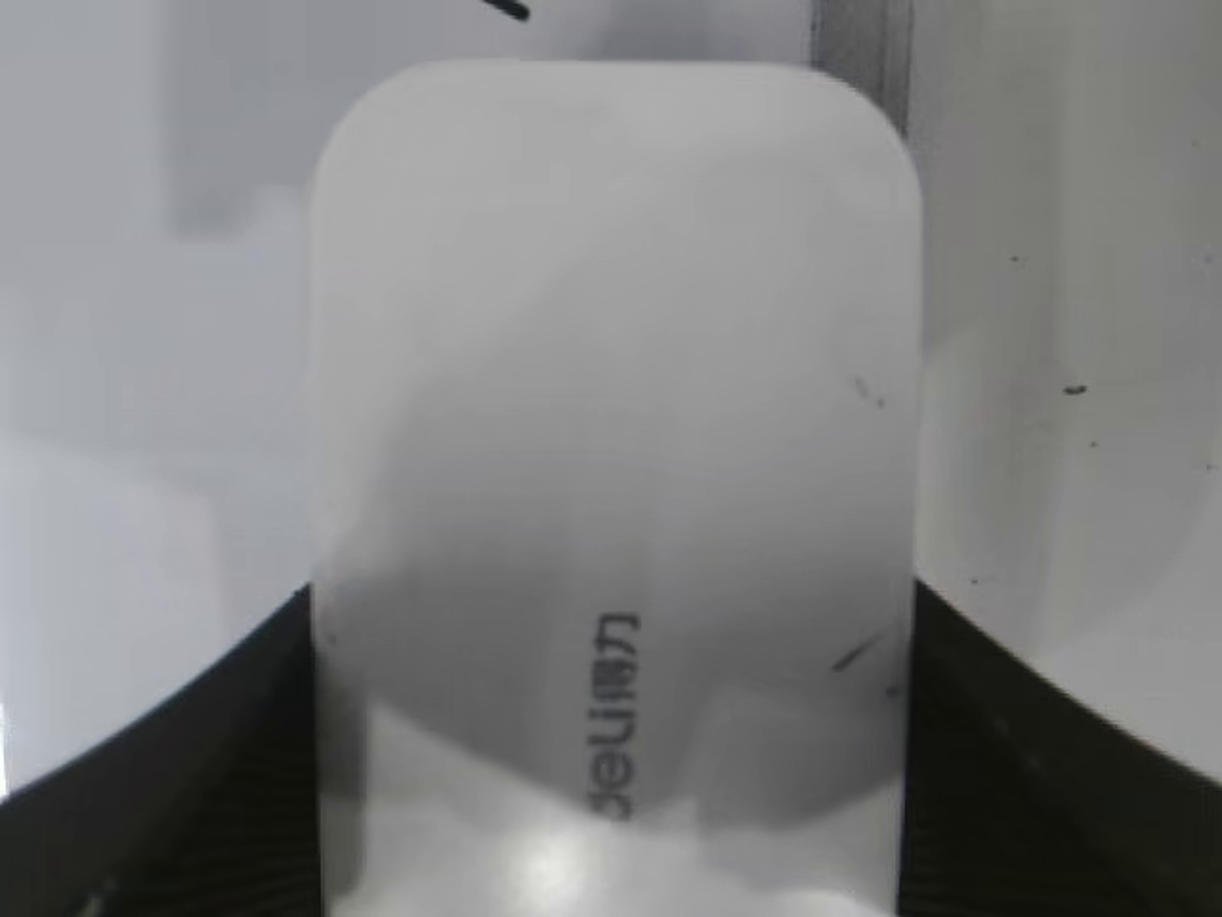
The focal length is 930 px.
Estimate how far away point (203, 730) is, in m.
0.080
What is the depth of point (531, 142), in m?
0.092
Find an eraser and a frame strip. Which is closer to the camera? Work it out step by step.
Eraser: at (611, 478), depth ≈ 9.3 cm
Frame strip: at (858, 29), depth ≈ 13.3 cm
Compare the depths: 9.3 < 13.3
Closer: eraser
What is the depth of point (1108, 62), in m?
0.140
